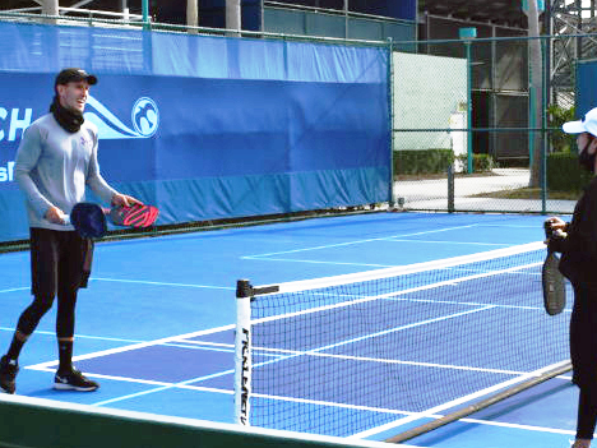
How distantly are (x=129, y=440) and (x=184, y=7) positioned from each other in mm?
40718

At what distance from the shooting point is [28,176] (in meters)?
8.37

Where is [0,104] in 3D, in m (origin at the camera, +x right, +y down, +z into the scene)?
(-4.39, -1.77, 18.77)

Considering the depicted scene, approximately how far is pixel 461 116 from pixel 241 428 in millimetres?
41553

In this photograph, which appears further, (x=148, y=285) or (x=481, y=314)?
(x=148, y=285)

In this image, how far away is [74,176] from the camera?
8582 millimetres

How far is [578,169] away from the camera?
29.6 metres

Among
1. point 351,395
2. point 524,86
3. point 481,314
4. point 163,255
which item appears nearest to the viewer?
point 351,395

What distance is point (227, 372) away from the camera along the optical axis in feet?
32.1

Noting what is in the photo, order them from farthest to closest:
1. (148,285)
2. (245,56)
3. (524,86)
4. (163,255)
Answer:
(524,86) → (245,56) → (163,255) → (148,285)

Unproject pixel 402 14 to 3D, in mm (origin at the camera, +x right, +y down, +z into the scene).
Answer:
(3955, -7954, 48182)

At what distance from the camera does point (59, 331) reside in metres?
8.82

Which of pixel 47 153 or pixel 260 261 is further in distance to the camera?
pixel 260 261

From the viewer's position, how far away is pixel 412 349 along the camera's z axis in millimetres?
10881

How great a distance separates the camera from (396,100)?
1568 inches

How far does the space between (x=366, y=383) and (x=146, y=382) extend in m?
1.63

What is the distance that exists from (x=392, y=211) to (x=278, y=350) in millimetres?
16082

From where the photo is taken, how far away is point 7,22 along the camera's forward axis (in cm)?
1889

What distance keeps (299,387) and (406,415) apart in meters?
1.18

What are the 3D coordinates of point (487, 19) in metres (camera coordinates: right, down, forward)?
(8.82, -9.50, 58.93)

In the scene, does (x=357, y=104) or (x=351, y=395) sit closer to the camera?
(x=351, y=395)

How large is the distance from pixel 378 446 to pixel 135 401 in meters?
6.32

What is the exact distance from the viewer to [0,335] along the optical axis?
1158 centimetres
